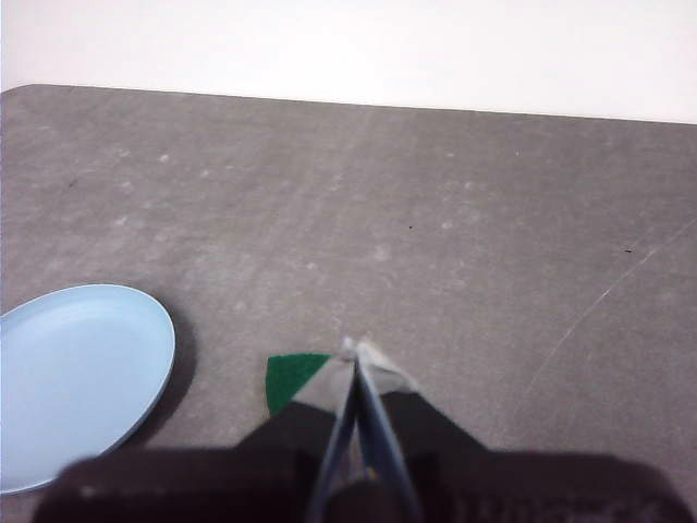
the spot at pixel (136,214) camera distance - 0.598 m.
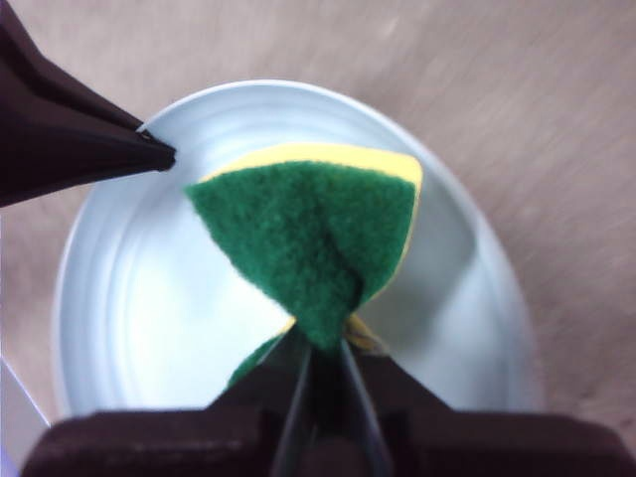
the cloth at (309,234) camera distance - 0.113 m.
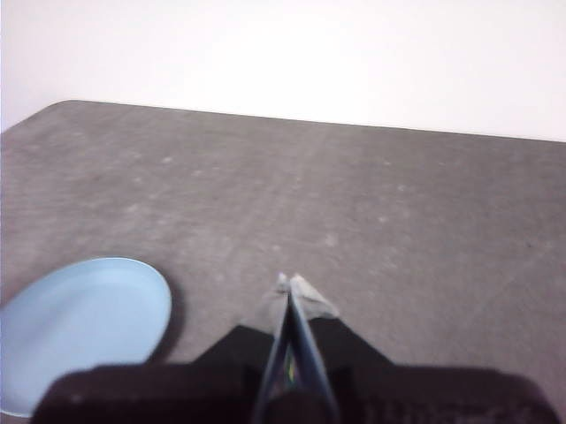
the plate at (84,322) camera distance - 0.458 m.
